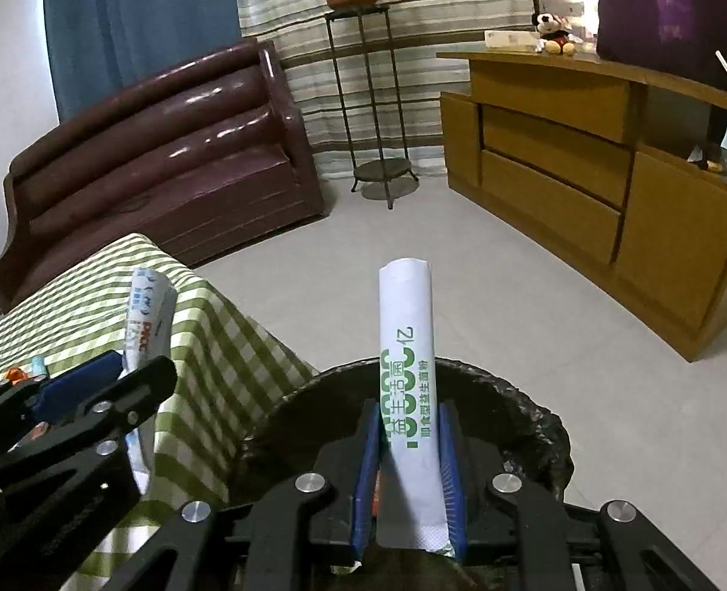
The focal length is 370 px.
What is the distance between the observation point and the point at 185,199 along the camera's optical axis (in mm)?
1484

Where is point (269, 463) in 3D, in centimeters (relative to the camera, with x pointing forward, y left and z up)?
(26.3, 7.6, -12.7)

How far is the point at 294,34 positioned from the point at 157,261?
1.924 meters

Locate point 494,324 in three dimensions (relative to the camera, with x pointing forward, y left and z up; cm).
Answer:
(100.5, -36.7, -7.9)

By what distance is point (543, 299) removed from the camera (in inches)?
40.71

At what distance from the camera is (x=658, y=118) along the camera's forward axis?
0.625 metres

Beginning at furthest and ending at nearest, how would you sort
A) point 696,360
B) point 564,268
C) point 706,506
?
point 564,268 → point 696,360 → point 706,506

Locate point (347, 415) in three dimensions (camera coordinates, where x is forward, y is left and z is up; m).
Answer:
(0.315, 0.015, -0.104)

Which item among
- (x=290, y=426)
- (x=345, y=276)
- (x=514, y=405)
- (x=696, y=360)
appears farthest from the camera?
(x=345, y=276)

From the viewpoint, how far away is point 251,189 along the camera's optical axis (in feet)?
5.146

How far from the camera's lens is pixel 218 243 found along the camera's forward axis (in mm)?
1639

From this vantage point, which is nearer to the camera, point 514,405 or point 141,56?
point 514,405

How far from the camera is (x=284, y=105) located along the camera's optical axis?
1.604 m

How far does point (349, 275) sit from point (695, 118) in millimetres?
1286

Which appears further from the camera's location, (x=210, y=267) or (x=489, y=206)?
(x=210, y=267)

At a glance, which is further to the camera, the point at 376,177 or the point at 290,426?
the point at 376,177

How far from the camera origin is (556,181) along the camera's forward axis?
101.3 centimetres

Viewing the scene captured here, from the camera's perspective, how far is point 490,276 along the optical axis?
1171 millimetres

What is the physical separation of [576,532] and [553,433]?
0.179m

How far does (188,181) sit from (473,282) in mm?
1428

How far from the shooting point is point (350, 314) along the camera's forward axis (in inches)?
46.61

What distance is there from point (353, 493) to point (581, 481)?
2.467 ft

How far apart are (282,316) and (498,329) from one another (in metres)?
0.695
